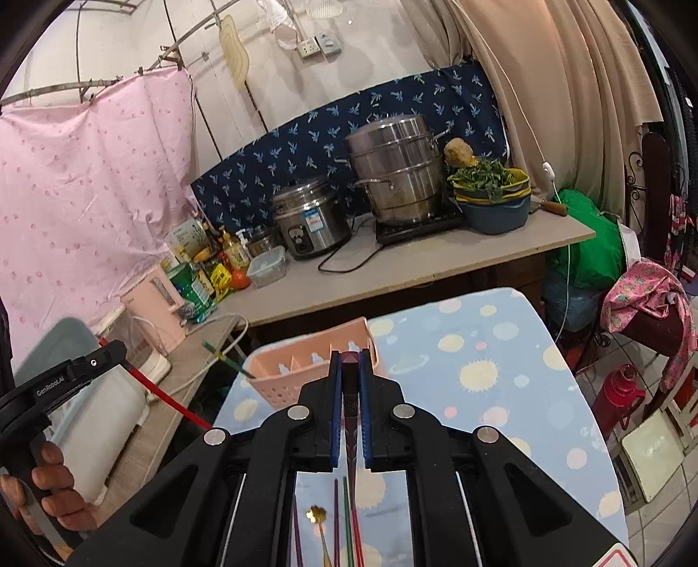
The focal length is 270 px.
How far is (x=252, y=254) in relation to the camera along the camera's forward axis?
1.14 meters

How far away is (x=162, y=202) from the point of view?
3.061 ft

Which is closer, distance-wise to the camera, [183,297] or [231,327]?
[231,327]

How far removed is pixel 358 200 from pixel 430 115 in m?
0.50

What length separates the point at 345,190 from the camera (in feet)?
3.66

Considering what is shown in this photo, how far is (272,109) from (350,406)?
1315mm

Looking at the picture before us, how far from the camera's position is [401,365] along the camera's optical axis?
46.0 centimetres

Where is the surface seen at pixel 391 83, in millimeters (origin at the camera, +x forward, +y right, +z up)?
(819, 161, 824)

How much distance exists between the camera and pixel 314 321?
0.80 m

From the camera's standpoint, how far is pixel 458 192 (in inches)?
26.89

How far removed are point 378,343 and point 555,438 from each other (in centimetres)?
37.2

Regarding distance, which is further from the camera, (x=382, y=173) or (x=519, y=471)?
(x=382, y=173)

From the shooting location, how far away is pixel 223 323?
728 millimetres

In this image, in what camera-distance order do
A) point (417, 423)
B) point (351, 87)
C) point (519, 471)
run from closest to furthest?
1. point (519, 471)
2. point (417, 423)
3. point (351, 87)

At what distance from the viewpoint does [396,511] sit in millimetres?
247

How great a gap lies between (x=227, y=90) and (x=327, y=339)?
4.318ft

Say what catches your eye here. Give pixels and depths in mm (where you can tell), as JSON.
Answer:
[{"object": "green utensil handle", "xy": [227, 359]}, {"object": "dotted blue cloth", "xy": [502, 349], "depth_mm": 392}, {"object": "pink divided basket", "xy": [306, 371], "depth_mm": 325}, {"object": "dark maroon chopstick", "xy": [350, 410], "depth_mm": 113}]

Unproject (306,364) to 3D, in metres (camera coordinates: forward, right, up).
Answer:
(0.404, -0.068, -0.111)
